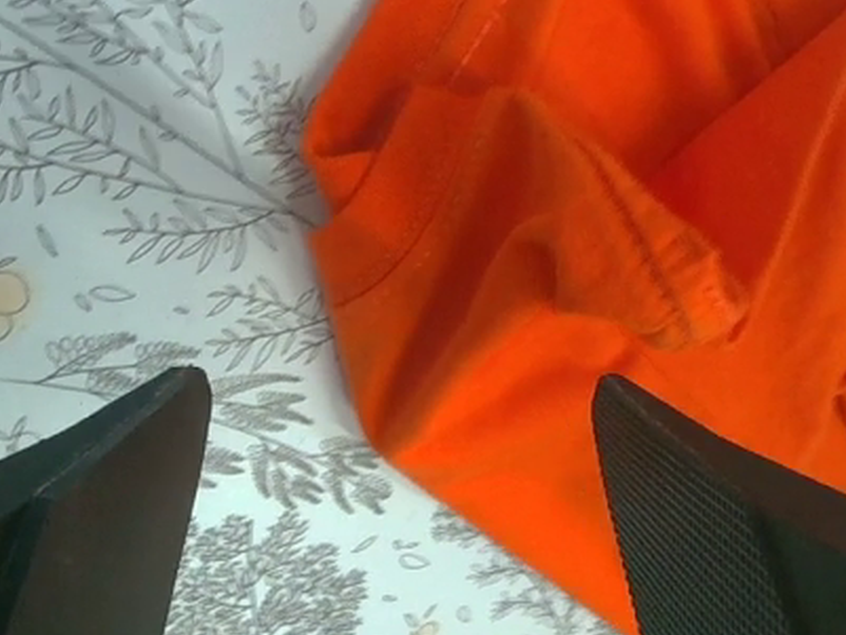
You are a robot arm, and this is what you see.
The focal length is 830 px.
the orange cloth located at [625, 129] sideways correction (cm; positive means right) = 6
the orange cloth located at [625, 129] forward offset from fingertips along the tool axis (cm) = 9
